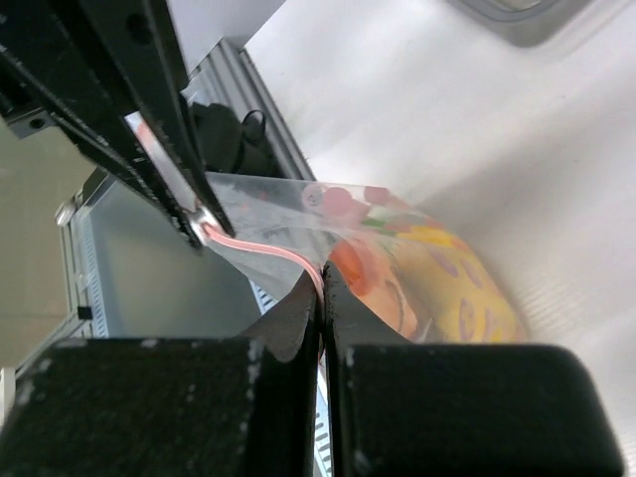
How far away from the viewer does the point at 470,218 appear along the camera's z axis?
1.374ft

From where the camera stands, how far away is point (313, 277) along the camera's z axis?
137 mm

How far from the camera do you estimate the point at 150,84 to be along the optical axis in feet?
0.479

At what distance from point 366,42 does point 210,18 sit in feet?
0.956

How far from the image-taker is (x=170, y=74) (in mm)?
151

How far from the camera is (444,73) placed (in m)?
0.481

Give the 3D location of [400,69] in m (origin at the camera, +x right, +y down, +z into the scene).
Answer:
(0.105, -0.231, 0.518)

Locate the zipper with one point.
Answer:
(263, 248)

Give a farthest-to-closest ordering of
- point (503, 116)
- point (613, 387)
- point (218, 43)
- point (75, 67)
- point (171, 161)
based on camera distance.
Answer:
point (218, 43)
point (503, 116)
point (613, 387)
point (171, 161)
point (75, 67)

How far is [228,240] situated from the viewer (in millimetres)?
172

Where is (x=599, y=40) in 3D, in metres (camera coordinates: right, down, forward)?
(0.285, -0.207, 0.395)

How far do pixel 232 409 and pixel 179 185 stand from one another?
14.4 centimetres

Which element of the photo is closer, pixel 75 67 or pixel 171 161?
pixel 75 67

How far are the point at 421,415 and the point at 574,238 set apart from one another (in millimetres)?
402

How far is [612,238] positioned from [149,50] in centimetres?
39.0

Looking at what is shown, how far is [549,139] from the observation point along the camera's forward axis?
39.7cm

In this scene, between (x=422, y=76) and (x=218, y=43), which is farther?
(x=218, y=43)

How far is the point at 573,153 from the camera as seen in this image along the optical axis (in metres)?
0.382
